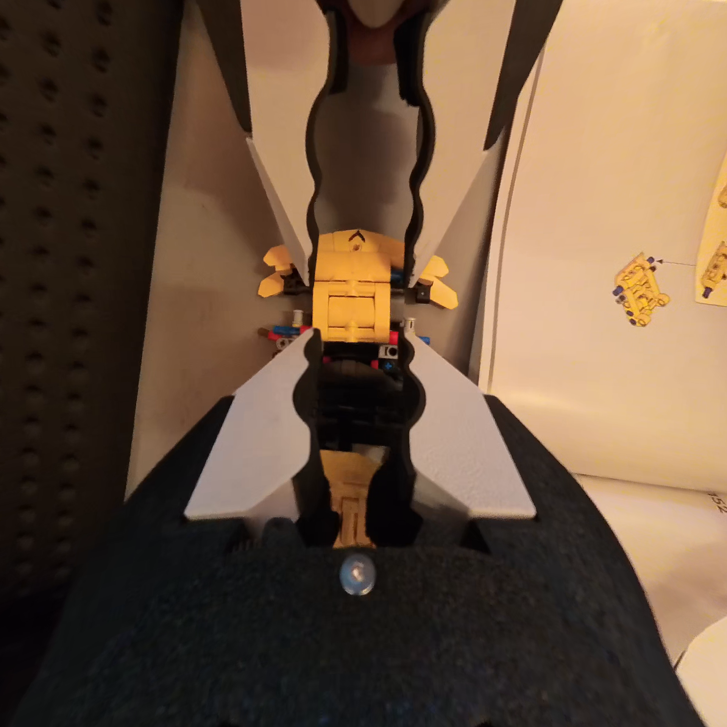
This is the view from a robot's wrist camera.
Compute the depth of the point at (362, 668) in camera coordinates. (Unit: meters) 0.040 meters
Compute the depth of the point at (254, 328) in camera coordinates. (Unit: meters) 0.205 meters
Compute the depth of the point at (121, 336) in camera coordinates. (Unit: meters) 0.198 meters
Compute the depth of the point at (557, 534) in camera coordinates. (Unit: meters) 0.059 meters
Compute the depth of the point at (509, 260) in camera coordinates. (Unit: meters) 0.180 meters
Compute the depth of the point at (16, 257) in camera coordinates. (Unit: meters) 0.178 meters
